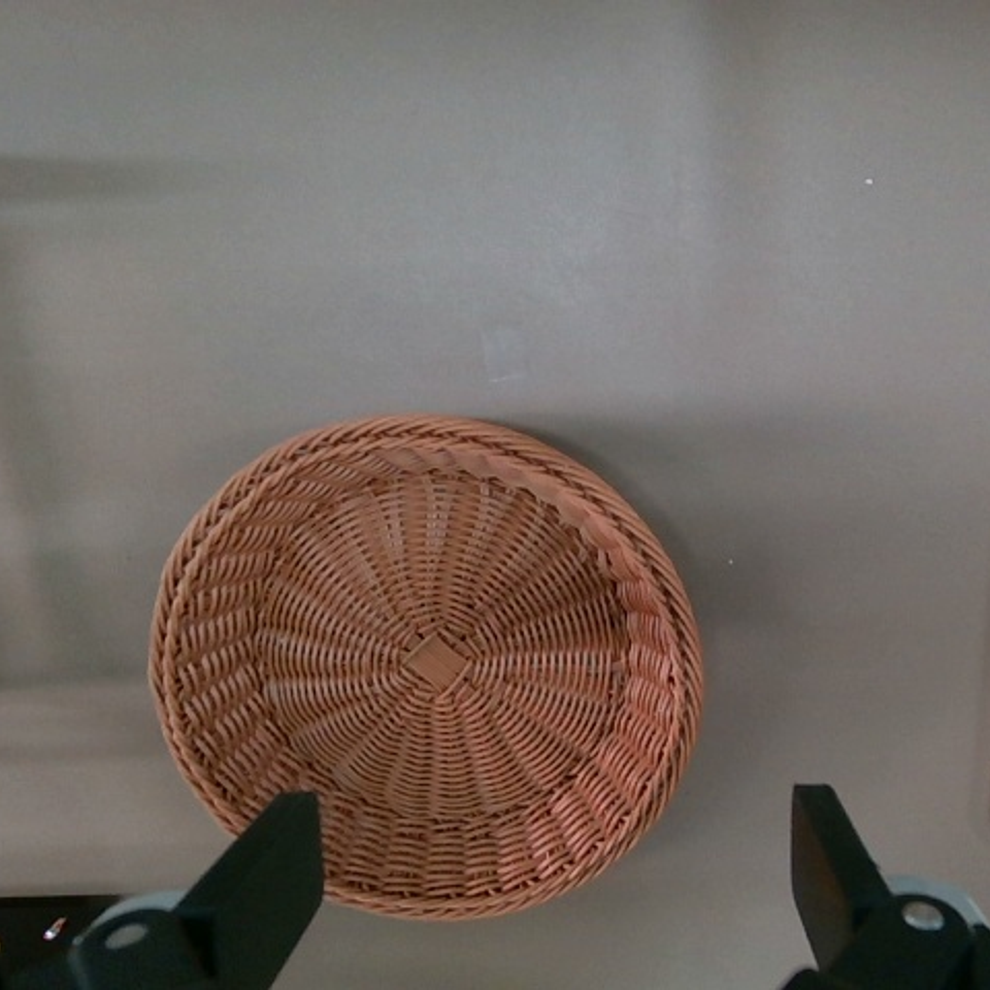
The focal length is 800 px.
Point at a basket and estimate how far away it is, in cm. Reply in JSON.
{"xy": [423, 628], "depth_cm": 46.8}
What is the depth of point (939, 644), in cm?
48.6
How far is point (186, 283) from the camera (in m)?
0.434
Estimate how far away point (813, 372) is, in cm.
44.9
